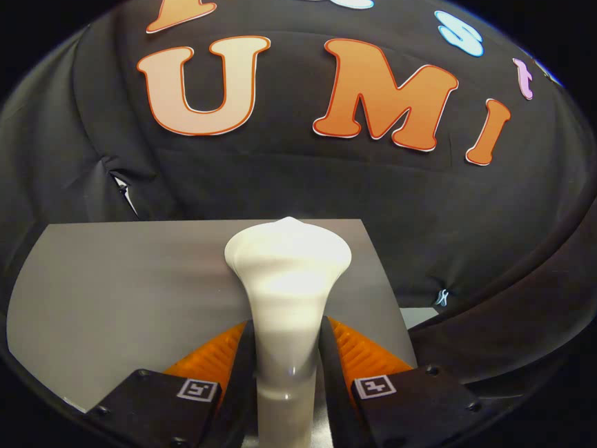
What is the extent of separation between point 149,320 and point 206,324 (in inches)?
2.13

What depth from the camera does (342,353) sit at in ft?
0.319

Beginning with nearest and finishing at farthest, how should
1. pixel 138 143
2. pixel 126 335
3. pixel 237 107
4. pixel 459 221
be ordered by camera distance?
pixel 126 335, pixel 237 107, pixel 138 143, pixel 459 221

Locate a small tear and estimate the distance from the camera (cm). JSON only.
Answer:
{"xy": [125, 189], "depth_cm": 69.6}

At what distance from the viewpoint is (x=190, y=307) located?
16.3 centimetres

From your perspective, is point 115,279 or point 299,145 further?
point 299,145

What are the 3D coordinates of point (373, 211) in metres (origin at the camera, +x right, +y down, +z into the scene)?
(0.255, -0.050, 0.736)

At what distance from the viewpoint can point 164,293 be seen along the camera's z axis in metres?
0.169

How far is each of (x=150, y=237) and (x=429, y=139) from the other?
0.696 meters

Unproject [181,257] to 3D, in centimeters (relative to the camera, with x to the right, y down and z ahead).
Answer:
(-11.7, 3.7, 20.2)

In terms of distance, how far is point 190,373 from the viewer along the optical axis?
71 millimetres

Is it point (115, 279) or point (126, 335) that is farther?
point (115, 279)

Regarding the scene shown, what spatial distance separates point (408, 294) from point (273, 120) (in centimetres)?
107.4

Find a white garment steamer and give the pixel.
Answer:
[287, 282]

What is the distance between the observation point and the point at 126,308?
148 millimetres

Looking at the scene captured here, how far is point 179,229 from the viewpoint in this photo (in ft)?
0.762

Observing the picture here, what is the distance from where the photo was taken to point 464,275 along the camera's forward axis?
37.45 inches

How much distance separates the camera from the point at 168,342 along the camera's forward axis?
0.444ft

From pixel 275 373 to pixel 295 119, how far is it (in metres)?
0.583
